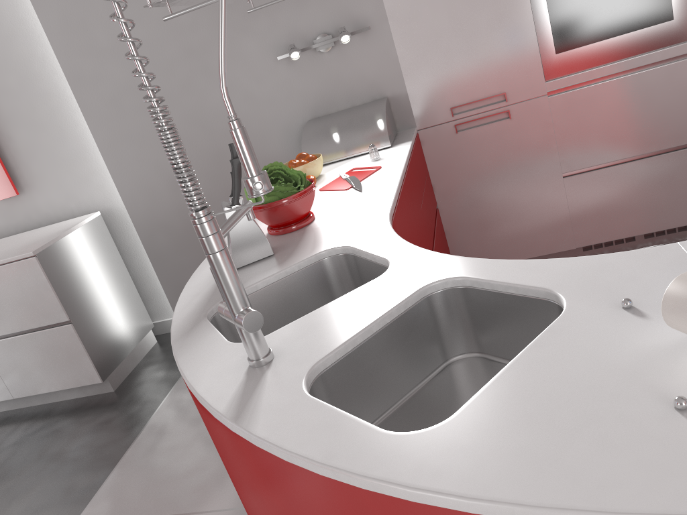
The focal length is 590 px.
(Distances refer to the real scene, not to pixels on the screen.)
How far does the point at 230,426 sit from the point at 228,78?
2270 millimetres

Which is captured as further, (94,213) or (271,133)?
(94,213)

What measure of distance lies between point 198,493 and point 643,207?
232cm

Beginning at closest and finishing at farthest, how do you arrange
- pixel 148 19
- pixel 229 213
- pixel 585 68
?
pixel 229 213 < pixel 585 68 < pixel 148 19

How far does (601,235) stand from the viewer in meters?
2.88

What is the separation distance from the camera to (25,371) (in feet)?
10.7

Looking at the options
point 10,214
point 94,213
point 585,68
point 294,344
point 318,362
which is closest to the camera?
point 318,362

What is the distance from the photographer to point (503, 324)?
3.80ft

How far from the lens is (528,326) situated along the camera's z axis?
1.11 metres

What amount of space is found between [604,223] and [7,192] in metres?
3.34

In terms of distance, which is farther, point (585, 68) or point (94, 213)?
point (94, 213)

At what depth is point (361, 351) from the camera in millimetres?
1110

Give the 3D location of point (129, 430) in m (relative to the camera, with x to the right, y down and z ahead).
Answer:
(-1.02, 0.82, 2.83)

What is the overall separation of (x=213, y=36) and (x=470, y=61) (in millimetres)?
1211

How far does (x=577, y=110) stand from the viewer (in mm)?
2674

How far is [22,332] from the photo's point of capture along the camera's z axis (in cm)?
317

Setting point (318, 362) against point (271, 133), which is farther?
point (271, 133)

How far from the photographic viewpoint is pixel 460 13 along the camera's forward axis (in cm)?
260

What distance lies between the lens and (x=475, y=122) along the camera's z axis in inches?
109

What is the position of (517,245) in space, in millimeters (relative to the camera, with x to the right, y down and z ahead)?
(870, -62, 2975)

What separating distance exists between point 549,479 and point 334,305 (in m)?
0.66

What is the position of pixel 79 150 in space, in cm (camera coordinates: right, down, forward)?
(-152, -62, 342)

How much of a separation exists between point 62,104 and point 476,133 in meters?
2.27
